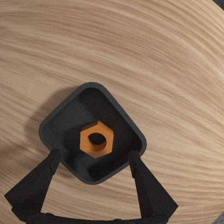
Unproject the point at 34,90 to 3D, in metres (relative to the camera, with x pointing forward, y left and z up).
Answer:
(0.158, 0.108, 0.030)

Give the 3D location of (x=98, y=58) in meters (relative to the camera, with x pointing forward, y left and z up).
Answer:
(0.156, 0.016, 0.068)

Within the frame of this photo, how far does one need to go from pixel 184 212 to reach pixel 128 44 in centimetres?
38.1

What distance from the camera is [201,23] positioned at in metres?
0.151

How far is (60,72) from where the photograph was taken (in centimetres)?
15.6

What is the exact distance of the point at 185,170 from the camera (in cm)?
19.3

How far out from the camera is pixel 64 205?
0.642 ft

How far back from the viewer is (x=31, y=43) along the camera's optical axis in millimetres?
146

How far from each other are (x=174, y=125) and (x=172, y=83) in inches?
2.38

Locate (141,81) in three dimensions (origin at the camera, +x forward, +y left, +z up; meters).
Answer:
(0.164, -0.039, 0.040)

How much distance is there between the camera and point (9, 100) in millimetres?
158

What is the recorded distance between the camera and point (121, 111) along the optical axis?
14.0 centimetres

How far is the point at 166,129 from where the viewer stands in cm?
17.7

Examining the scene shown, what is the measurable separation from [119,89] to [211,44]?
0.185 meters

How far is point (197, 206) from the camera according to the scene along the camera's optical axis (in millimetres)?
220

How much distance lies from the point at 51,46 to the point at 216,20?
0.976ft

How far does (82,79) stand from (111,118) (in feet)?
0.205
